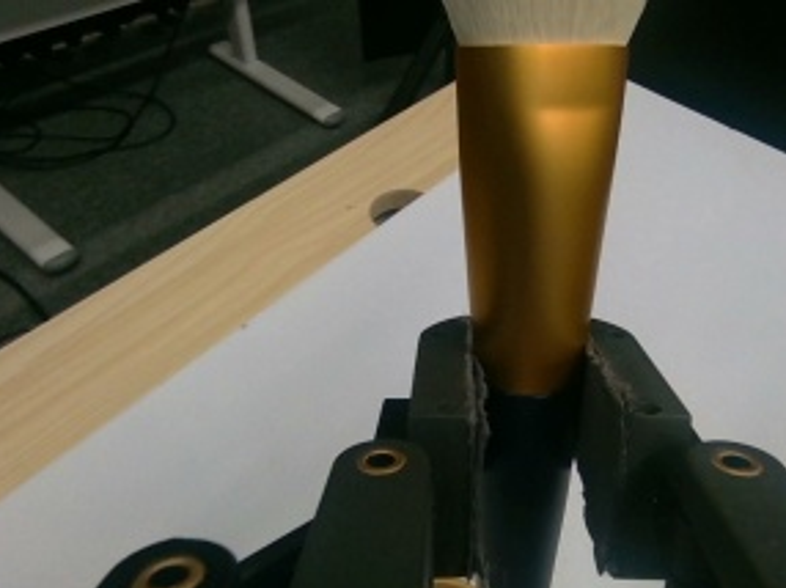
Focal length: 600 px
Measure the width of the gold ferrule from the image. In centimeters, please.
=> Edge to edge, the gold ferrule spans 2.0 cm.
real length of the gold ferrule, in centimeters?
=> At its longest, the gold ferrule measures roughly 4.9 cm.
